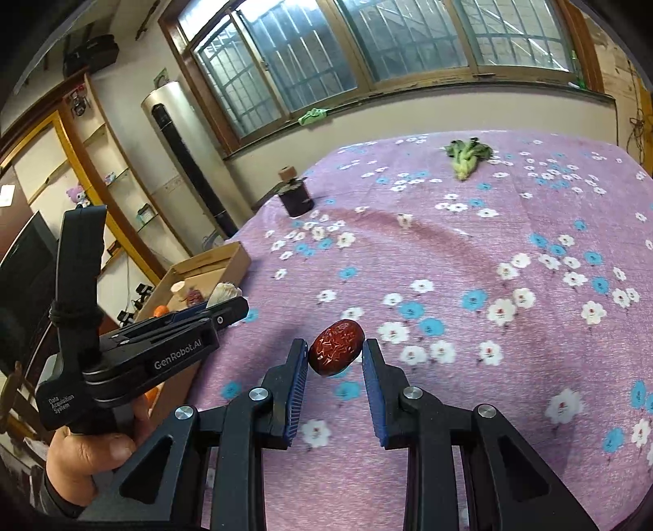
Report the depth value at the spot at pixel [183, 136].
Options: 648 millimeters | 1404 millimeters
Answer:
1404 millimeters
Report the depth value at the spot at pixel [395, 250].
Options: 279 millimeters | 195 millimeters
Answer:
279 millimeters
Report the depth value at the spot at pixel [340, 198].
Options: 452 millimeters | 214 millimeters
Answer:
452 millimeters
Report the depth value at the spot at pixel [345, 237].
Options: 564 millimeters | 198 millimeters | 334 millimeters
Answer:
334 millimeters
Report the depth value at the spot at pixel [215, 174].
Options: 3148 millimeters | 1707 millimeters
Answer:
1707 millimeters
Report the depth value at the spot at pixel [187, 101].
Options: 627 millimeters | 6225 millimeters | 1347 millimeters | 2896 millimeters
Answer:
1347 millimeters
